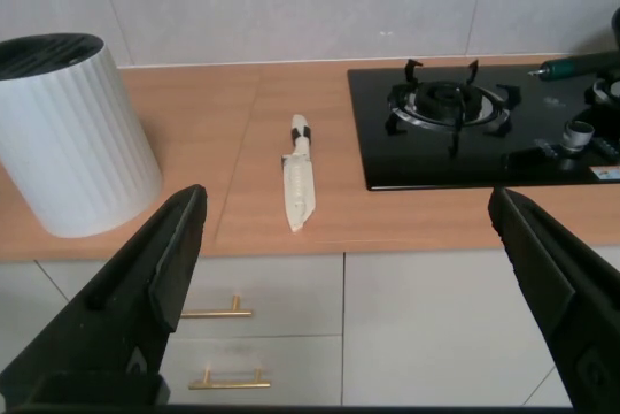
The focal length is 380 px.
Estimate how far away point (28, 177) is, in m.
0.413
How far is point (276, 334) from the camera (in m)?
0.613
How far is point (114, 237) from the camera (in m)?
0.456
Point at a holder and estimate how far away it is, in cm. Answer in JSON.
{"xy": [61, 132], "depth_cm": 39.6}
